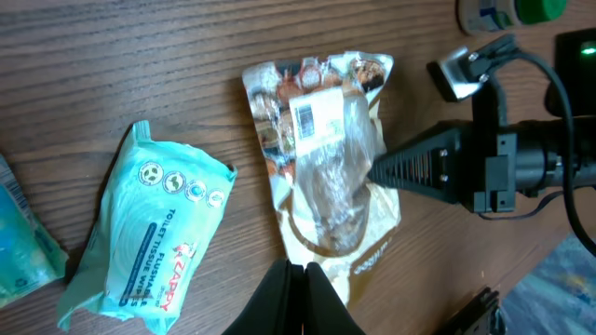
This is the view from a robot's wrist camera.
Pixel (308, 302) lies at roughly 6.8 cm from the camera.
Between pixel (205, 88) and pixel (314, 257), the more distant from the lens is pixel (314, 257).
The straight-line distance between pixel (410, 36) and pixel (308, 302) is 32.3 cm.
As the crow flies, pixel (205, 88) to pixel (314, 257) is 16.2 cm.
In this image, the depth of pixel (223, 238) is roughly 23.6 cm.
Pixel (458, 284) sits 47.2 cm from the camera.
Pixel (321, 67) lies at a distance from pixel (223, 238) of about 15.1 cm.
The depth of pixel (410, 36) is 31.8 cm.
